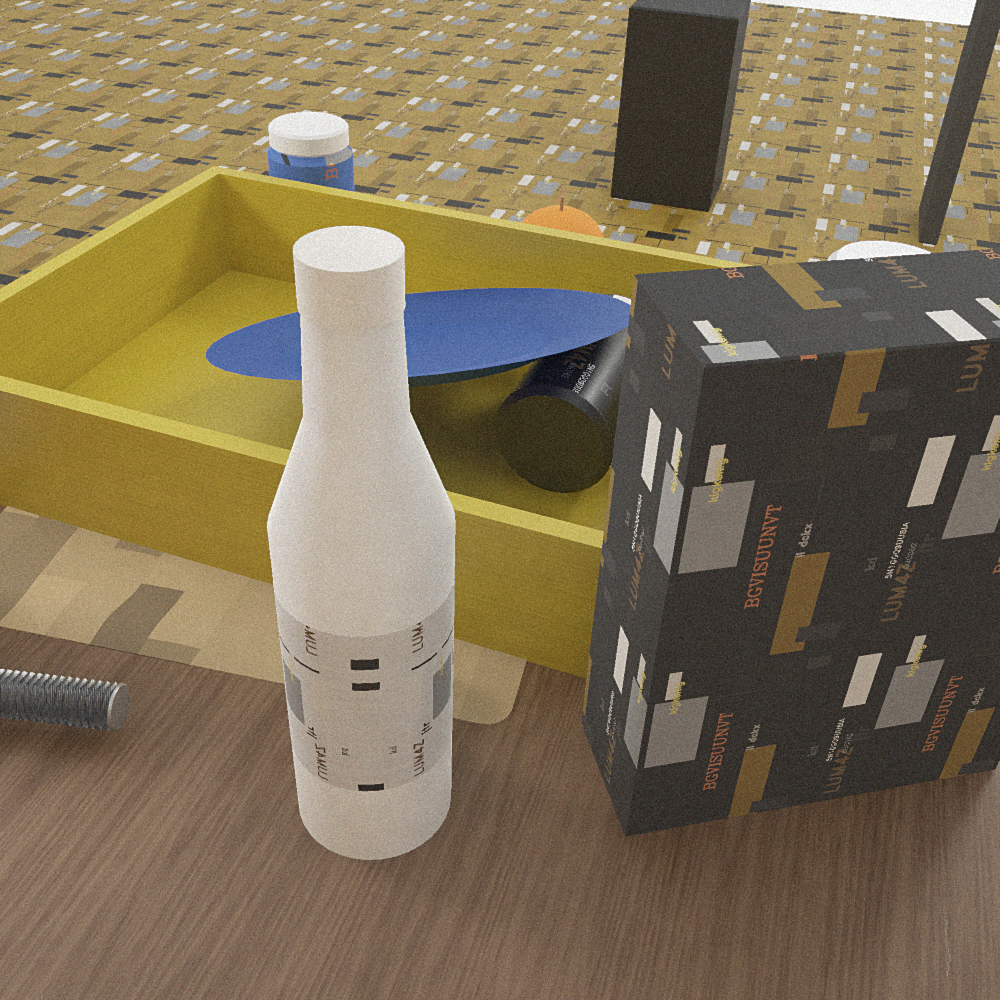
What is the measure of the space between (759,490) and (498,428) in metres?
0.266

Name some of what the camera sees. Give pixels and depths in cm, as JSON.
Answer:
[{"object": "plate", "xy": [447, 333], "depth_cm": 64.0}, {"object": "box", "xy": [800, 538], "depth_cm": 34.9}]

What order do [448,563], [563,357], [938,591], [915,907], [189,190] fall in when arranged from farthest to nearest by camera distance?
[189,190], [563,357], [915,907], [938,591], [448,563]

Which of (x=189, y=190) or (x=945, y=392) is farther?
(x=189, y=190)

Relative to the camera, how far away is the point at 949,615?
0.390 meters

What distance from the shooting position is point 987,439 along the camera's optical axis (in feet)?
1.123

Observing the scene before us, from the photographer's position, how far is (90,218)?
8.374ft

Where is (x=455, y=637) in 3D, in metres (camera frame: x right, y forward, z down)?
(-0.021, 0.508, 0.063)

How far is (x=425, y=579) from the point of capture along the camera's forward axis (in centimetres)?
34.2

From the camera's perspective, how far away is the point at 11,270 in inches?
91.39

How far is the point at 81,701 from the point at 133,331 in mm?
341

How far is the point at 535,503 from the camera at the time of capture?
59.0 cm

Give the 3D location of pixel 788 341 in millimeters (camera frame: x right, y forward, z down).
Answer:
(82, 313, -45)

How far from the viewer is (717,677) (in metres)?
0.380

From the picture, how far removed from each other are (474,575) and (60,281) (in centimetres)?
33.1

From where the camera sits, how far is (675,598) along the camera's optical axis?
0.352 m

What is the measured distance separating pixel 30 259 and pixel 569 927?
232.6cm

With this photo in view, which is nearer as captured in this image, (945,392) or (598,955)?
(945,392)
